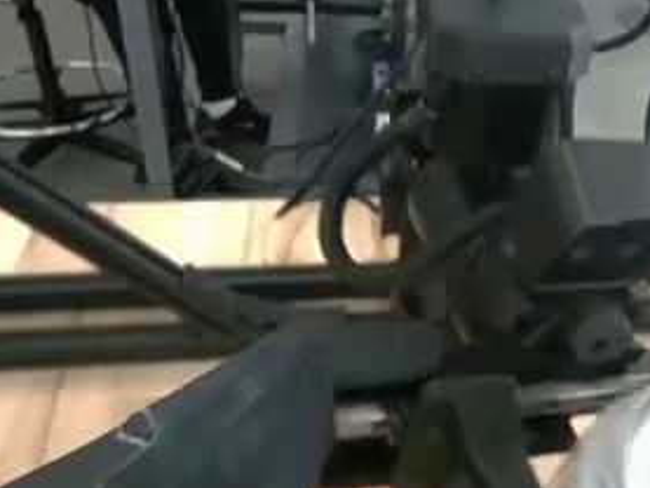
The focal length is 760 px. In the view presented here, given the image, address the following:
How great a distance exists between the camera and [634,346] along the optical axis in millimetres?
250

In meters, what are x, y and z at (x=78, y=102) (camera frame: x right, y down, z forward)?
(-0.626, -0.374, 2.151)

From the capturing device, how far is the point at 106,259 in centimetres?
47.1

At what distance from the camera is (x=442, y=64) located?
0.262 m

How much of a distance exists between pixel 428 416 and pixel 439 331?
2.6 centimetres

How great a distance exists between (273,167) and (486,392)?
6.106ft

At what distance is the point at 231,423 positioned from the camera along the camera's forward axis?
0.076 m

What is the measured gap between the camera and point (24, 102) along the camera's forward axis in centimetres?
223.5

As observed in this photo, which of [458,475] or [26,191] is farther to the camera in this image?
[26,191]

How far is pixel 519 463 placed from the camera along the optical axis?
210 millimetres

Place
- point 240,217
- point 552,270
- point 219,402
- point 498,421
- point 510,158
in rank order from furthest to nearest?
1. point 240,217
2. point 510,158
3. point 552,270
4. point 498,421
5. point 219,402

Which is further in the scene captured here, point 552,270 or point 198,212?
point 198,212

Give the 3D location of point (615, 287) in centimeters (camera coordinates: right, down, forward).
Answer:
(10.0, 1.5, 25.0)

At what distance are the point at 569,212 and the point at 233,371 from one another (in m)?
0.153

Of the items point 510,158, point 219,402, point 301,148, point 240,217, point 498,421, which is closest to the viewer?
point 219,402

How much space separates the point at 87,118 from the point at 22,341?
5.617 ft

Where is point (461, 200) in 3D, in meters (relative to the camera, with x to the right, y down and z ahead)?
(0.054, -0.017, 0.293)

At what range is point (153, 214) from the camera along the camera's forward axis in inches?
26.18

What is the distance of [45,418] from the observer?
0.489m

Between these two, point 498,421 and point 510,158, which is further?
point 510,158

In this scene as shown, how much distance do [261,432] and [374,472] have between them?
6.90 inches

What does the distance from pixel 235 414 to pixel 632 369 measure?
0.699ft

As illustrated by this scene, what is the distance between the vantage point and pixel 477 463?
0.693 feet
